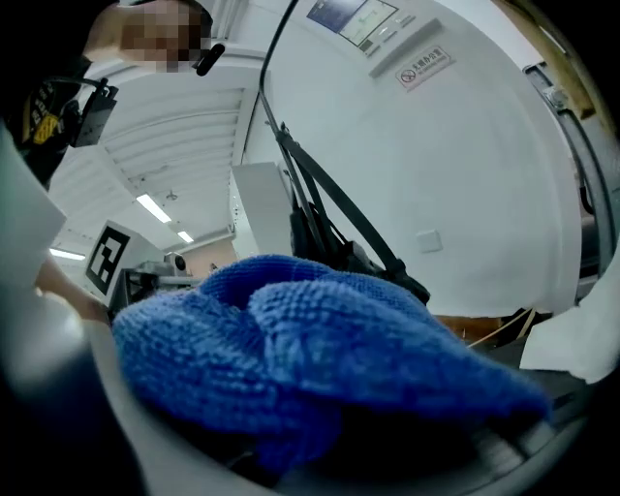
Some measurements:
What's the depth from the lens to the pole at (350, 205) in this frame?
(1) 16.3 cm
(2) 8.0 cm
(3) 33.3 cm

3

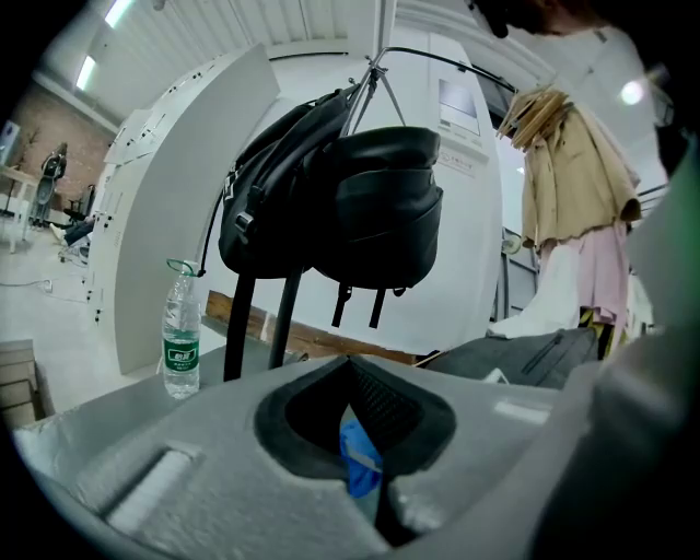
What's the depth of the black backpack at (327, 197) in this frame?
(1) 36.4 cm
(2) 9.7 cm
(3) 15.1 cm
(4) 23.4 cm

4

